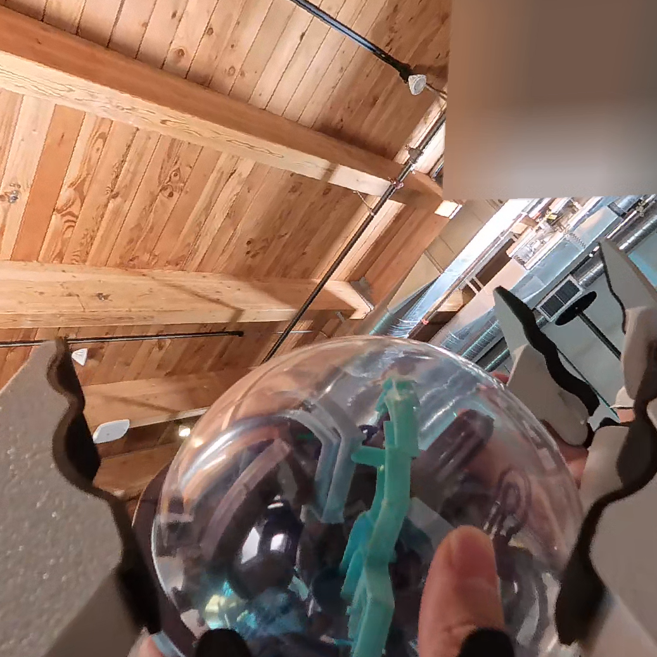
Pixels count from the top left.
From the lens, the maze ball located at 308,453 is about 0.14 meters away.
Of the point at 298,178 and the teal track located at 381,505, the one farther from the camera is the point at 298,178.
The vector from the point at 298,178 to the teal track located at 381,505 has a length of 3.68 meters.
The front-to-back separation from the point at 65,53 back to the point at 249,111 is 0.81 meters.
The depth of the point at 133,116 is 2.29 meters.
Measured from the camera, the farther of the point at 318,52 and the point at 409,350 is the point at 318,52.
